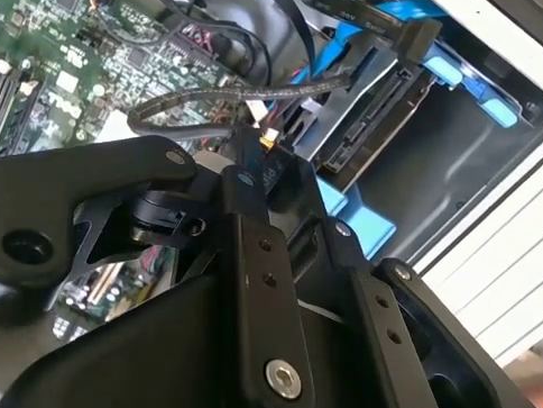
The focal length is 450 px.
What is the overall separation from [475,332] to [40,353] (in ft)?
1.559

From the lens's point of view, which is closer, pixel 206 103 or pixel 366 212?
pixel 366 212

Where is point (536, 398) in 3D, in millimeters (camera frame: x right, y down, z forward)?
(360, 263, 627)

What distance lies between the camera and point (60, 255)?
0.229ft

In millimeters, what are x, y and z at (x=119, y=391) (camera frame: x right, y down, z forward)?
(-21, 26, 61)

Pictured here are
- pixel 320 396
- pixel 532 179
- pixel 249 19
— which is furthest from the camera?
pixel 532 179

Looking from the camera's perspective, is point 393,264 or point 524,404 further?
point 393,264

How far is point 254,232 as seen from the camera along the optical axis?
0.097m

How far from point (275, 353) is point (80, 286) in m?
0.383

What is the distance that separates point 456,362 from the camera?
3.88 inches

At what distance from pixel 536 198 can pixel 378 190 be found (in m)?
0.188

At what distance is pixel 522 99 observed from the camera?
7.24 inches

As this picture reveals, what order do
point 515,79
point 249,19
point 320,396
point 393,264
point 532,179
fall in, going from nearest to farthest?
1. point 320,396
2. point 393,264
3. point 515,79
4. point 249,19
5. point 532,179

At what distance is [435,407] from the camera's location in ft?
0.251

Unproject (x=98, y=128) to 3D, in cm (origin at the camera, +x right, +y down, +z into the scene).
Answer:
(-13.3, -5.8, 33.4)

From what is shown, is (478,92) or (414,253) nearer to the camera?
(478,92)

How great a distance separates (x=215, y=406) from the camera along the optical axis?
0.067m

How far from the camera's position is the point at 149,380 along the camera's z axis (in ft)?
0.214

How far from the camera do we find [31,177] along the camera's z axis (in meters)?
0.080

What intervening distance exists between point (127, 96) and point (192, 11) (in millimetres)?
79

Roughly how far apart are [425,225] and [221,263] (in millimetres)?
158

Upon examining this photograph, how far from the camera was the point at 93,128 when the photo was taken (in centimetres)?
33.4

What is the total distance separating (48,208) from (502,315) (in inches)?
18.61
